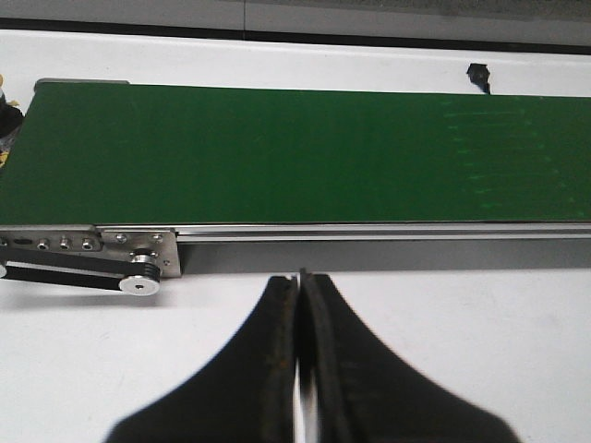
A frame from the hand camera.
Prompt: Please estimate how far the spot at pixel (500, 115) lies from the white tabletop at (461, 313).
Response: 182 mm

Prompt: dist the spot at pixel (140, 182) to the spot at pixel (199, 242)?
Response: 62 mm

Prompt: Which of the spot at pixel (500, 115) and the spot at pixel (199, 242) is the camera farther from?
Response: the spot at pixel (500, 115)

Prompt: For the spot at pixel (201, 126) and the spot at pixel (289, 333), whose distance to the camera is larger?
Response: the spot at pixel (201, 126)

